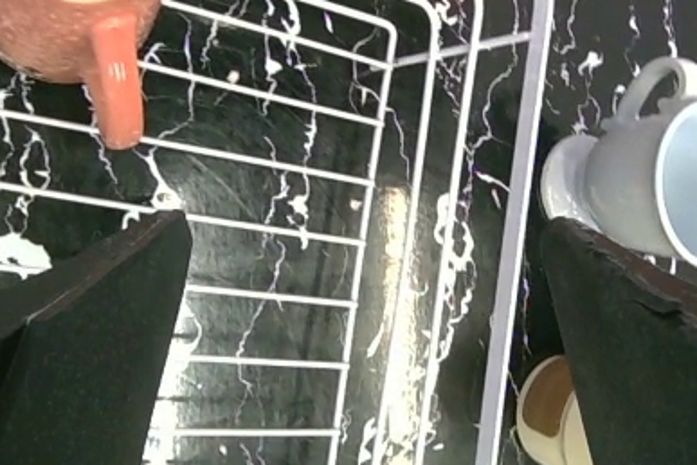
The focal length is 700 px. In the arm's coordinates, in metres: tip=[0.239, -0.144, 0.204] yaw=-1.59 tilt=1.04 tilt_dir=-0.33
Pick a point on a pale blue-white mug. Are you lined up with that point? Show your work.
Pale blue-white mug: pixel (688, 182)
Going straight down, the gripper lands at: (169, 217)
Error right in the picture ≈ 0.271 m
Error up in the picture ≈ 0.022 m
Picture right, in the arm's axes = (cos(yaw), sin(yaw)) = (cos(-1.59), sin(-1.59)) = (-0.019, -1.000)
Picture up, in the arm's axes = (-sin(yaw), cos(yaw)) = (1.000, -0.019)
Move = error right × picture right + error up × picture up = 0.271 × (-0.019, -1.000) + 0.022 × (1.000, -0.019) = (0.017, -0.271) m
Goal = tip + move = (0.239, -0.144) + (0.017, -0.271) = (0.256, -0.415) m
Distance to move = √(0.017² + (-0.271)²) = 0.272 m
Lined up (within 0.02 m)? 0.272 ≥ 0.02, so no
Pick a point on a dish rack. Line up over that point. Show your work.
Dish rack: pixel (514, 244)
Going straight down, the gripper lands at: (169, 217)
Error right in the picture ≈ 0.105 m
Error up in the picture ≈ -0.007 m
Picture right, in the arm's axes = (cos(yaw), sin(yaw)) = (cos(-1.59), sin(-1.59)) = (-0.019, -1.000)
Picture up, in the arm's axes = (-sin(yaw), cos(yaw)) = (1.000, -0.019)
Move = error right × picture right + error up × picture up = 0.105 × (-0.019, -1.000) + (-0.007) × (1.000, -0.019) = (-0.009, -0.105) m
Goal = tip + move = (0.239, -0.144) + (-0.009, -0.105) = (0.230, -0.249) m
Distance to move = √((-0.009)² + (-0.105)²) = 0.105 m
Lined up to begin with (within 0.02 m)? 0.105 ≥ 0.02, so no
